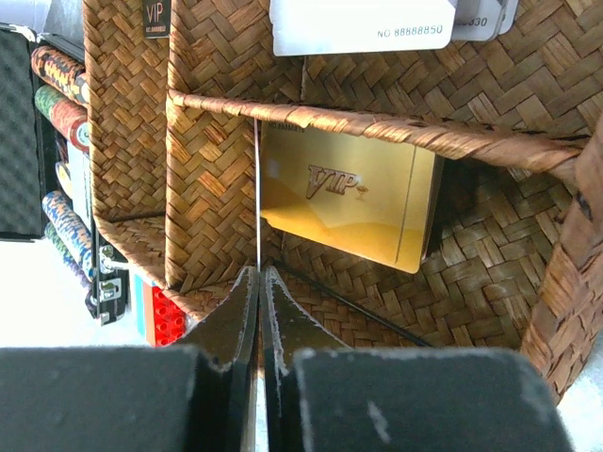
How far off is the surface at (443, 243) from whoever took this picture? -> 17.9 cm
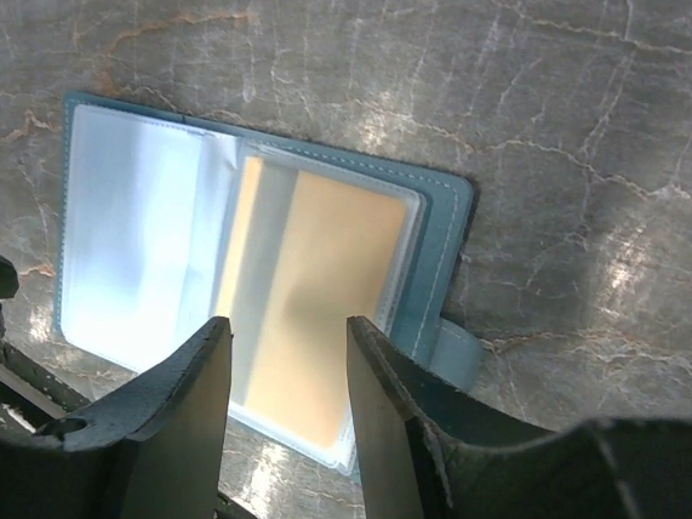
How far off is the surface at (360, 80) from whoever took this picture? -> 15.8 cm
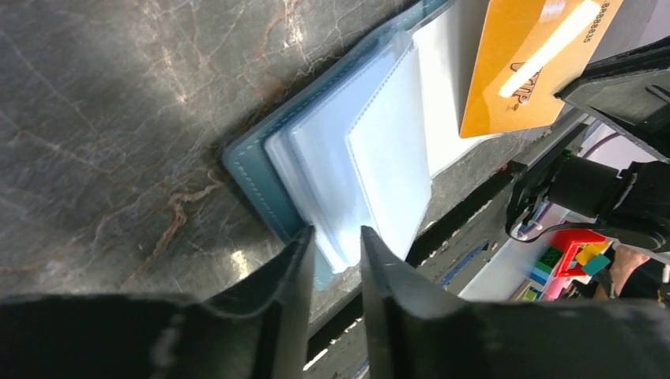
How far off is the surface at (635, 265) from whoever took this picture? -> 118.8 cm
